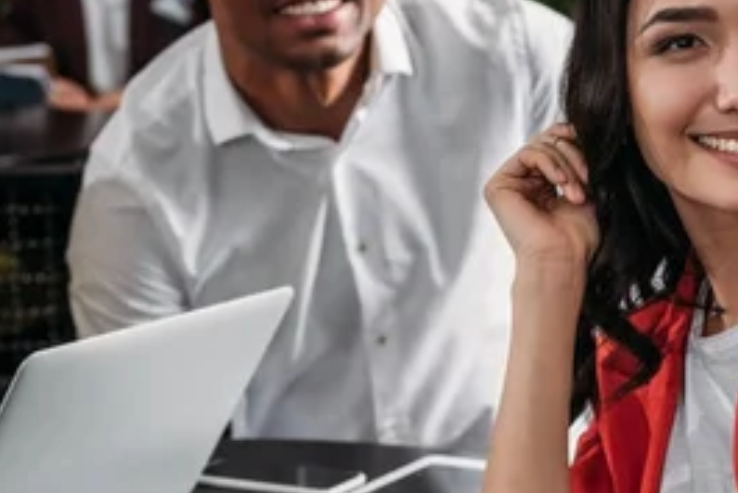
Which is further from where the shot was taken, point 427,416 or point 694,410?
point 427,416

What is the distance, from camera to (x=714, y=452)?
1.86 m

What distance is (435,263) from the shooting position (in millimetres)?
3088

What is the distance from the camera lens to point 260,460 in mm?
2528

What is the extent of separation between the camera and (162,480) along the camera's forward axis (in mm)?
2295

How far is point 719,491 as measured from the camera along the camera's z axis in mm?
1849

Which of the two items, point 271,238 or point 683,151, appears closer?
point 683,151

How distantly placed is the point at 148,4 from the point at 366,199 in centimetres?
298

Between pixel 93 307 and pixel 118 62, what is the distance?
9.92 ft

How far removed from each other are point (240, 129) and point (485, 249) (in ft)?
1.18

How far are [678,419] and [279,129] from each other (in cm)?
128

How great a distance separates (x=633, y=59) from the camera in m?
1.87

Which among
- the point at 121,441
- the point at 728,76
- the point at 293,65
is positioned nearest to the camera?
the point at 728,76

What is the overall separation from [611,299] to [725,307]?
0.31ft

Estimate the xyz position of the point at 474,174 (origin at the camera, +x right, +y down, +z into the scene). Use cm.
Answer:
(14, -9, 309)

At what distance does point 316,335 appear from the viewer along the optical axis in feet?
10.1

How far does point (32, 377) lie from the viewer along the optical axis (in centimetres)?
195

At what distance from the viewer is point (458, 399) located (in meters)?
3.06

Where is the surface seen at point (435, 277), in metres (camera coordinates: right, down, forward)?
(0.09, 0.04, 3.08)

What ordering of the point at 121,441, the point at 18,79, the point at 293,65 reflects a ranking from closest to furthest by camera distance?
the point at 121,441 → the point at 293,65 → the point at 18,79

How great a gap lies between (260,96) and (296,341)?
1.05 ft

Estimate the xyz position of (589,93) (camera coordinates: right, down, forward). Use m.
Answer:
(0.18, -0.12, 1.93)
